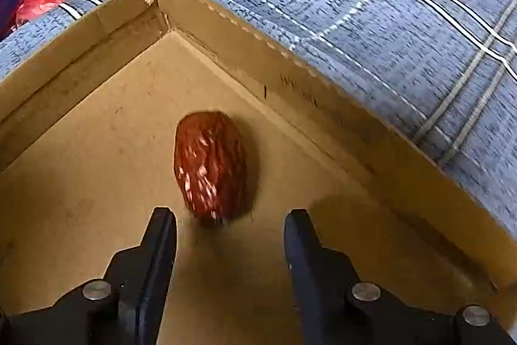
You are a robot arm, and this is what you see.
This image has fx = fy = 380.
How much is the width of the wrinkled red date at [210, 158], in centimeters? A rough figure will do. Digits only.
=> 3
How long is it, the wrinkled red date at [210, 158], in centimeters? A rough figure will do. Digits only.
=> 4
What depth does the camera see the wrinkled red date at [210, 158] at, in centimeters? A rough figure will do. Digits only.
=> 13
